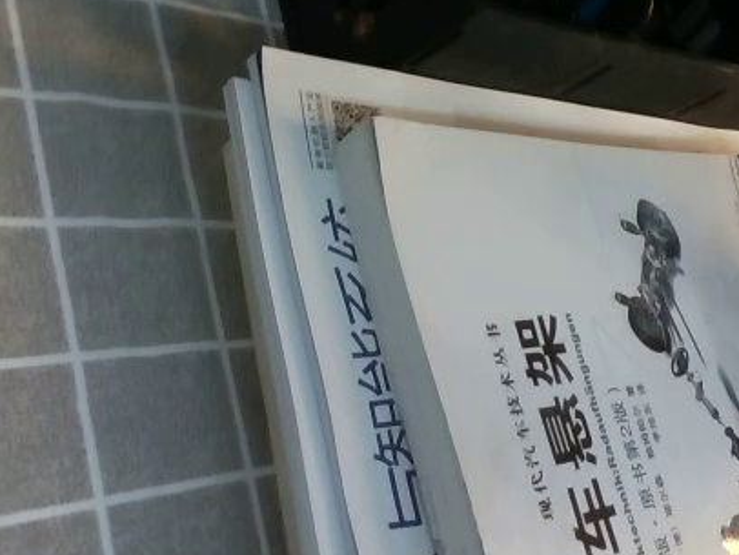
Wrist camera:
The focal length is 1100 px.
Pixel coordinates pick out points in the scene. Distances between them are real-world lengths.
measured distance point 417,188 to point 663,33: 202 millimeters
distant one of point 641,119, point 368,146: point 641,119
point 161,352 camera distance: 328 millimeters
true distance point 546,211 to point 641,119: 86 millimeters
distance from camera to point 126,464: 308 millimeters
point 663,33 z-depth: 478 millimeters
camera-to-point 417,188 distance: 334 millimeters
